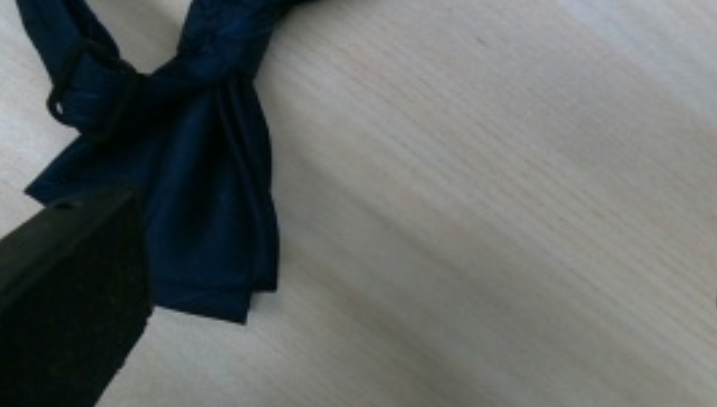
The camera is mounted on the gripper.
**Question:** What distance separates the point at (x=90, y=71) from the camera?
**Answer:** That's 0.108 metres.

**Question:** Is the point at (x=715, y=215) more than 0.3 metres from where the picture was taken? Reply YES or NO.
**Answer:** NO

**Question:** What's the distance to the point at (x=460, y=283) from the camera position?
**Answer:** Approximately 0.143 metres.

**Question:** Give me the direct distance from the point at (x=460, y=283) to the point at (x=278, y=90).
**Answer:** That's roughly 0.063 metres.

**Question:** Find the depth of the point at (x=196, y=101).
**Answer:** It's 0.122 metres away.

